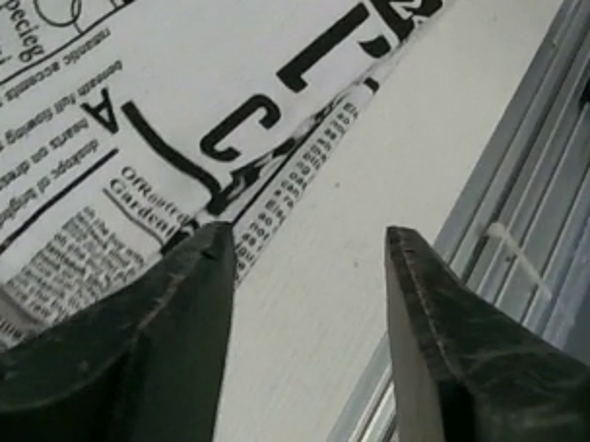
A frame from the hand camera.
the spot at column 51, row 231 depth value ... 0.235 m
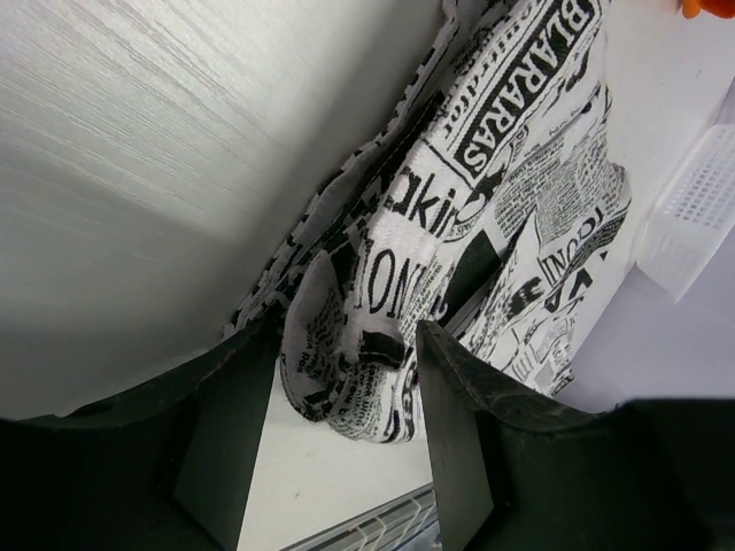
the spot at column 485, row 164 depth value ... 0.135 m
